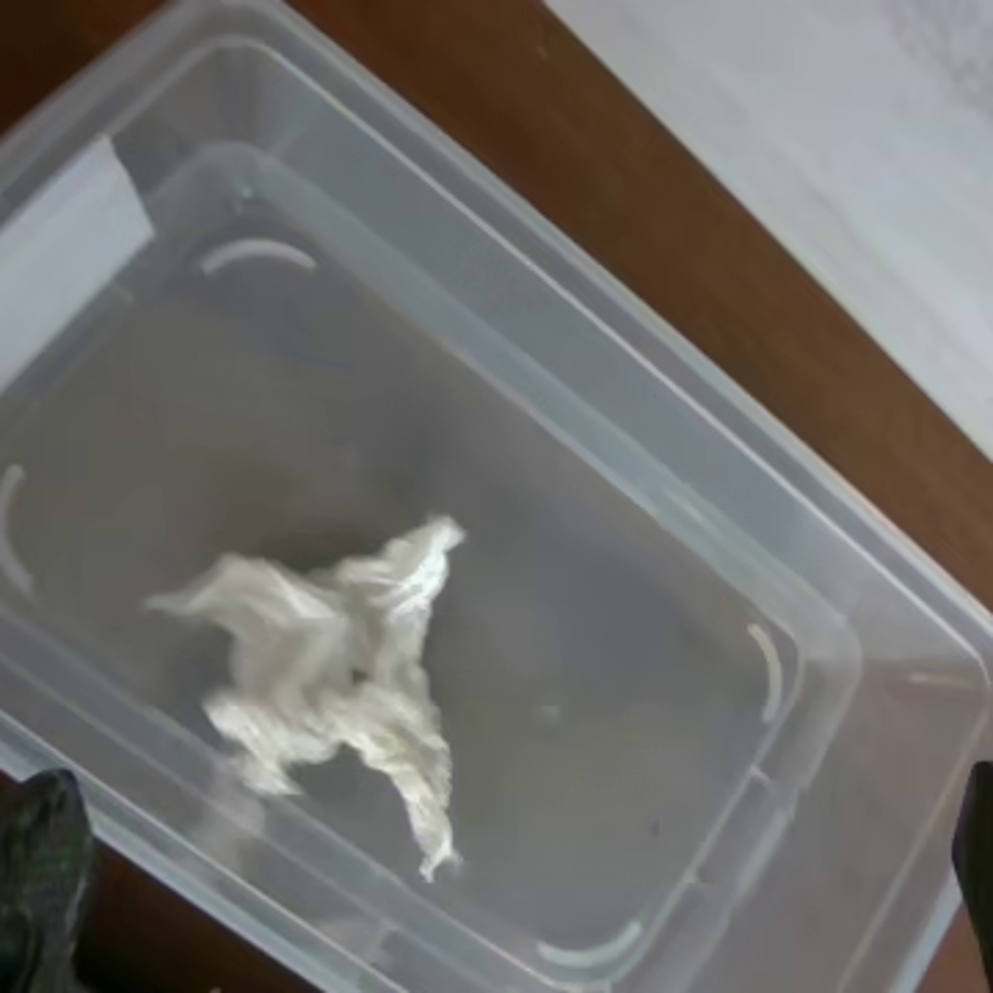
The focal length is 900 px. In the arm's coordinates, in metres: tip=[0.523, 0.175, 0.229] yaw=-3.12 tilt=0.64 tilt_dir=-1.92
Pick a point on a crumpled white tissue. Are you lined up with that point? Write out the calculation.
Crumpled white tissue: pixel (337, 677)
Where the gripper would land if lowered straight down: (360, 684)
Error right in the image: about -0.008 m
Error up in the image: about 0.002 m
Image right, in the arm's axes = (cos(yaw), sin(yaw)) = (cos(-3.12), sin(-3.12)) = (-1.000, -0.022)
Image up, in the arm's axes = (-sin(yaw), cos(yaw)) = (0.022, -1.000)
Move = error right * image right + error up * image up = -0.008 * (-1.000, -0.022) + 0.002 * (0.022, -1.000) = (0.008, -0.002) m
New position = tip + move = (0.523, 0.175) + (0.008, -0.002) = (0.531, 0.173) m
Distance to move = sqrt(0.008^2 + (-0.002)^2) = 0.008 m
Lined up (within 0.02 m)? 0.008 < 0.02, so yes
